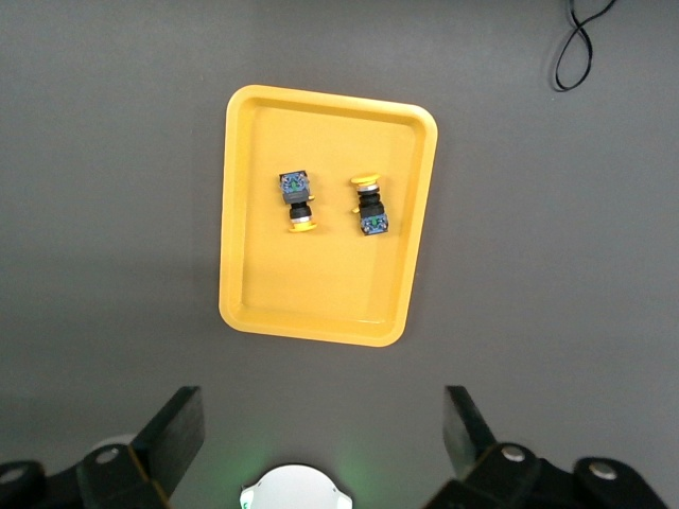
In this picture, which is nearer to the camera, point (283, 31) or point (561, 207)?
point (283, 31)

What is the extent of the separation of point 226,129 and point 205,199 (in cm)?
10.8

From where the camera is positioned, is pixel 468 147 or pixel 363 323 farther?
pixel 363 323

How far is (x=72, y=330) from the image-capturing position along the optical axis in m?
0.627

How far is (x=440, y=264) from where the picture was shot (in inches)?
23.25

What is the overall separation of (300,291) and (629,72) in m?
0.520

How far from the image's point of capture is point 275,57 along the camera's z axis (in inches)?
20.48

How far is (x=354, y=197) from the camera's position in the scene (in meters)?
0.566

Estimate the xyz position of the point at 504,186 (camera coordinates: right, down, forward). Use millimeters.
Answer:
(221, -96, 559)

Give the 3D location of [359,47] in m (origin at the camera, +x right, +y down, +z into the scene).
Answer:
(0.021, -0.264, 0.516)

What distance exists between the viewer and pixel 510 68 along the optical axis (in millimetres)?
519

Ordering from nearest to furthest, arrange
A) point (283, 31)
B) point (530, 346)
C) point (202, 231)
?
1. point (283, 31)
2. point (202, 231)
3. point (530, 346)

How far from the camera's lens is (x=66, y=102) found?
1.764 ft

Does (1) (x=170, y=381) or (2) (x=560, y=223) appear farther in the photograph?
(1) (x=170, y=381)

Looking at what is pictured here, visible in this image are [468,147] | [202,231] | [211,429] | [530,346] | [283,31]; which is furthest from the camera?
[211,429]

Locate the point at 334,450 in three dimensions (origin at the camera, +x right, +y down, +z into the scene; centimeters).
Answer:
(-1.3, 32.3, 67.9)

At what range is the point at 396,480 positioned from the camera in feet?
2.275

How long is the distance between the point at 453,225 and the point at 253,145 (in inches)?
11.62

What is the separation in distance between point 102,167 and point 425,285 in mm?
483

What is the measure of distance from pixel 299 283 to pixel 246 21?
0.351 meters

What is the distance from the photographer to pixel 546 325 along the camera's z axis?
0.613 meters

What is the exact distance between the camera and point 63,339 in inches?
24.86

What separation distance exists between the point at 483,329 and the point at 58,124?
66.2cm
